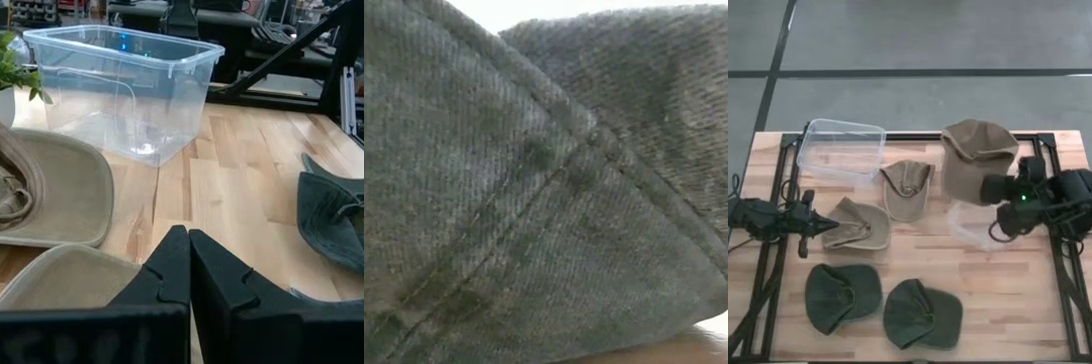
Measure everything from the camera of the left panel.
Camera-to-surface at [46, 172] range?
(A) 24 cm
(B) 42 cm
B
Can you tell how far the surface at [131, 199] is from the camera?
(A) 25 cm
(B) 40 cm
B
Does the surface at [185, 197] sit beyond the 50 cm mark from the camera?
(A) Yes
(B) No
B
What's the camera depth reading for the surface at [191, 220]?
(A) 16 cm
(B) 10 cm
(C) 24 cm
(D) 38 cm
D
How far do you reckon the surface at [131, 199] is from the surface at [332, 126]?
(A) 20 cm
(B) 33 cm
(C) 57 cm
(D) 12 cm
C
Give the depth of the surface at [296, 253] relative to the camera.
(A) 65 cm
(B) 36 cm
B
Is the surface at [332, 126] in excess of 50 cm from the lens?
(A) No
(B) Yes
B
What distance is there between the surface at [296, 253] and the surface at [107, 207]?
(A) 22 cm
(B) 34 cm
A
